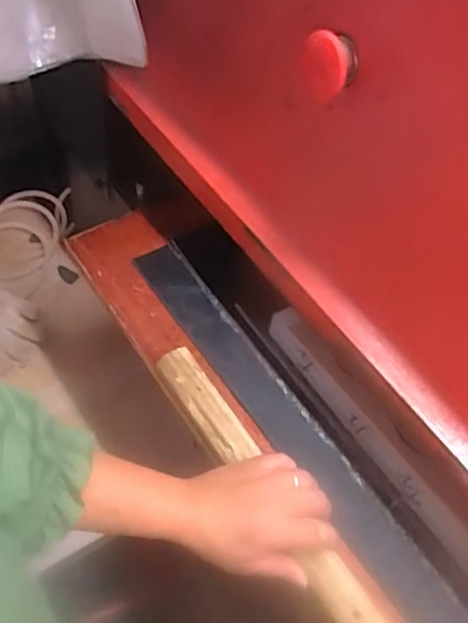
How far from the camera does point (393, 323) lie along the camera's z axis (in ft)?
1.735

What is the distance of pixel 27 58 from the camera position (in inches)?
19.30

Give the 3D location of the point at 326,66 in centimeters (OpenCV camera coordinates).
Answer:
(5.3, -14.7, 42.7)

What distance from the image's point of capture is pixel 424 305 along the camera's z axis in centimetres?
51.8

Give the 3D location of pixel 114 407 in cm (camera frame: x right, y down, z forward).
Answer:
(-19.0, 15.6, 93.2)

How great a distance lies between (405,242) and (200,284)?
246 millimetres

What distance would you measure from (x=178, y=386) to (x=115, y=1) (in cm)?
30.6

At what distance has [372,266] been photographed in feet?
1.715

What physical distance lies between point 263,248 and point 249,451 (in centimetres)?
17.6

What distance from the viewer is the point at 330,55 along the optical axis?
0.420m

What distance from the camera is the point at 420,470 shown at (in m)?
0.496

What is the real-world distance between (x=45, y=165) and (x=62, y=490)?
1536mm

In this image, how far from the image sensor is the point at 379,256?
1.699 feet

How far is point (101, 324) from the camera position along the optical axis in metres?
0.950

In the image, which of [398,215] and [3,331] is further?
[3,331]

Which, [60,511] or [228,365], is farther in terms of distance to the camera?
[228,365]

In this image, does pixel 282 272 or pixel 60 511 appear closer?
pixel 60 511

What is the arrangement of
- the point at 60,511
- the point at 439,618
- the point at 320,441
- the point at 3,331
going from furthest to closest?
the point at 3,331, the point at 320,441, the point at 439,618, the point at 60,511

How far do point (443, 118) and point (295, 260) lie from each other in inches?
5.84

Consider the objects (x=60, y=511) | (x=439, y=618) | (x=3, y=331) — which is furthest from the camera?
(x=3, y=331)

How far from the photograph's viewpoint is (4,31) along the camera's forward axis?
460mm

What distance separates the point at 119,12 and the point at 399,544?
1.551 ft

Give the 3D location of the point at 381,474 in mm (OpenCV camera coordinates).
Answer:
(125, 146, 540)
